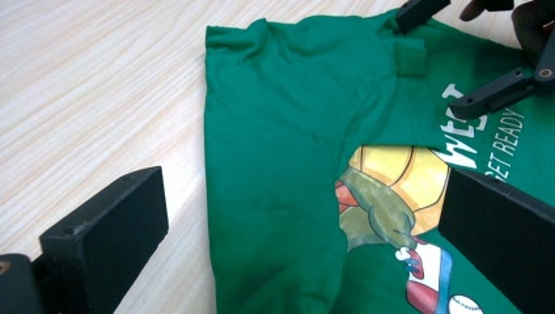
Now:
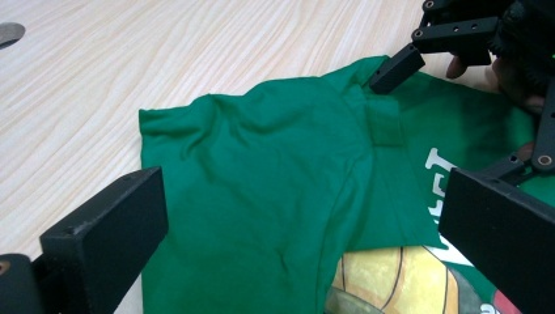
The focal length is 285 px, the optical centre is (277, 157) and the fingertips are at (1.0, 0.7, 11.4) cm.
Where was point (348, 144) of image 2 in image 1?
[376, 66]
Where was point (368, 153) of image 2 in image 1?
[393, 76]
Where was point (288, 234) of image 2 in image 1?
[320, 121]
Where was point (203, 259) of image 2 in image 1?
[252, 128]
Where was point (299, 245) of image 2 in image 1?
[328, 129]
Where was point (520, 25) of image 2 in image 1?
out of view
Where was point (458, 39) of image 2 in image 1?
out of view
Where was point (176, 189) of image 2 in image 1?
[233, 82]
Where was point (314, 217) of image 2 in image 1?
[342, 111]
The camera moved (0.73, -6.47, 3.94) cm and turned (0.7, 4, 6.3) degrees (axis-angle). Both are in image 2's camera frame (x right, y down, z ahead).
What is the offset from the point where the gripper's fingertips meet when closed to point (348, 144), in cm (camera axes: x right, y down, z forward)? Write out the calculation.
In image 1: (376, 66)
Lens distortion: small
With the camera's turn undone = (376, 66) rotated by (-0.7, -4, -6.3) degrees = (344, 63)
Parallax in y = 63 - 144 = -81 px
Pixels from centre = 63 - 157 = -94 px
Depth = (focal length * move down - pixels from centre * move ahead) / parallax = (285 * (-6.47) - (-94) * 3.94) / (-81) = (-1843.95 - (-370.36)) / (-81) = -1473.59 / (-81) = 18.2 cm
Right of the camera = (x - centre x) * depth / focal length = (348 - 277) * 18.2 / 285 = 4.5 cm
Down from the camera = (y - centre y) * depth / focal length = (144 - 157) * 18.2 / 285 = -0.8 cm
From the fingertips = (right, down, depth) - fingertips = (4.5, -0.8, 18.2) - (1.0, 0.7, 11.4) = (3.5, -1.5, 6.8) cm
Between the fingers? no
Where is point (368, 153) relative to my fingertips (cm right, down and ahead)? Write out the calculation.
In image 1: (393, 76)
Lens distortion: small
With the camera's turn undone = (393, 76) rotated by (-0.7, -4, -6.3) degrees = (361, 71)
Parallax in y = 71 - 153 = -82 px
Pixels from centre = 71 - 157 = -86 px
Depth = (focal length * move down - pixels from centre * move ahead) / parallax = (285 * (-6.47) - (-86) * 3.94) / (-82) = (-1843.95 - (-338.84)) / (-82) = -1505.11 / (-82) = 18.4 cm
Right of the camera = (x - centre x) * depth / focal length = (368 - 277) * 18.4 / 285 = 5.9 cm
Down from the camera = (y - centre y) * depth / focal length = (153 - 157) * 18.4 / 285 = -0.3 cm
From the fingertips = (right, down, depth) - fingertips = (5.9, -0.3, 18.4) - (1.0, 0.7, 11.4) = (4.9, -1.0, 7.0) cm
Between the fingers? no
